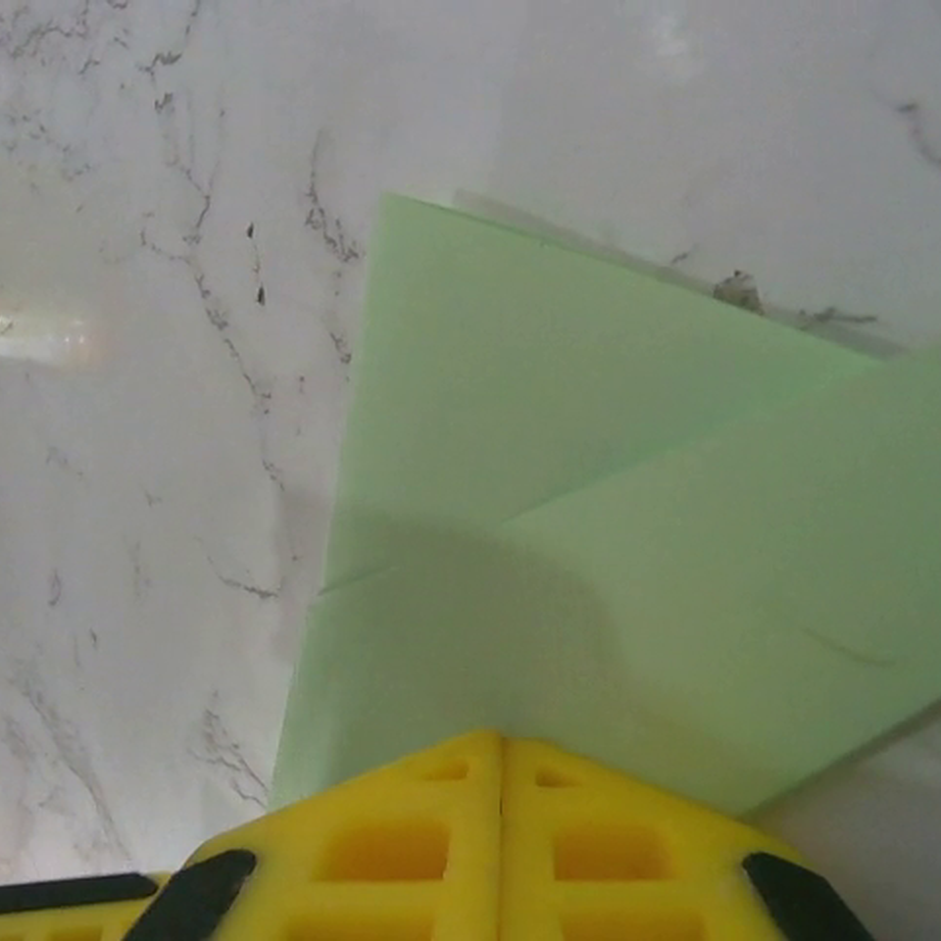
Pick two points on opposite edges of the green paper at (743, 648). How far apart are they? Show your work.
Physical span ≈ 3.2 cm
Edge pixels: (670, 451), (794, 783)
Span in pixels = √((794 − 670)² + (783 − 451)²) = 354 px
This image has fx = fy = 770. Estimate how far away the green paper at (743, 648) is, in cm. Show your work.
Depth = focal length × physical span / span in pixels = 770 × 3.2 / 354 = 7.0 cm
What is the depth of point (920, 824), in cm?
6.4
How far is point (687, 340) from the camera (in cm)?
7.2
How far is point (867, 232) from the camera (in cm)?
6.1
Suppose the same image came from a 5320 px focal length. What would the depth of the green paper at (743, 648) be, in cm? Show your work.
Depth = focal length × physical span / span in pixels = 5320 × 3.2 / 354 = 48.1 cm
